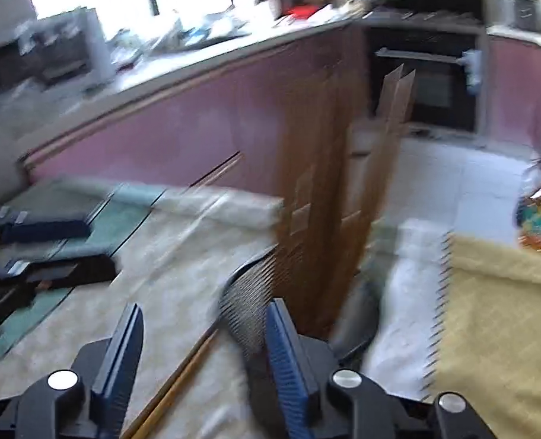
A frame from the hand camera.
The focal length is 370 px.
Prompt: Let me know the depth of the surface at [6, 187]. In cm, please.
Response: around 53.7 cm

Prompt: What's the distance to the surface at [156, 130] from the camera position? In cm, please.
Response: around 94.5 cm

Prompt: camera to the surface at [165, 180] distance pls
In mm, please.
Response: around 1018 mm

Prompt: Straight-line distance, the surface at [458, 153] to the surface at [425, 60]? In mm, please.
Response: around 607 mm

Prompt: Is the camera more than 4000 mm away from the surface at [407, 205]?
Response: no

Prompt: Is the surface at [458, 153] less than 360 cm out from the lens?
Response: yes

